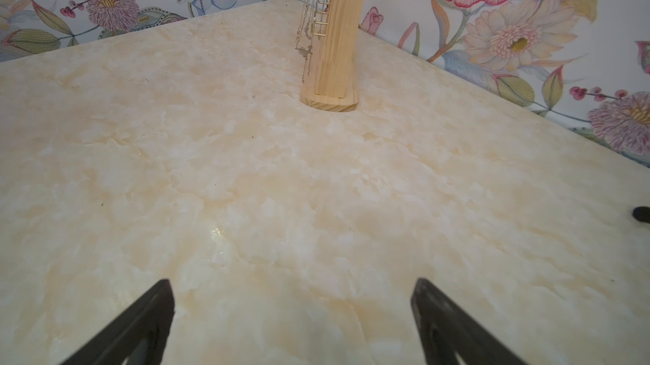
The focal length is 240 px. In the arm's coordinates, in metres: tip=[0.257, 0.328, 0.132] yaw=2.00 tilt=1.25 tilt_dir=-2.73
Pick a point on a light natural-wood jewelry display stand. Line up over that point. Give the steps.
Light natural-wood jewelry display stand: at (328, 92)
Going straight down, the gripper lands at: (283, 354)
Error right in the image ≈ 0.054 m
Error up in the image ≈ 0.290 m
Image right, in the arm's axes = (cos(yaw), sin(yaw)) = (cos(2.00), sin(2.00)) = (-0.416, 0.909)
Image up, in the arm's axes = (-sin(yaw), cos(yaw)) = (-0.909, -0.416)
Move = error right × image right + error up × image up = 0.054 × (-0.416, 0.909) + 0.290 × (-0.909, -0.416) = (-0.286, -0.072) m
Target = tip + move = (0.257, 0.328) + (-0.286, -0.072) = (-0.029, 0.256) m
Length of the move = √((-0.286)² + (-0.072)²) = 0.295 m
Lined up to begin with (within 0.02 m)? 0.295 ≥ 0.02, so no
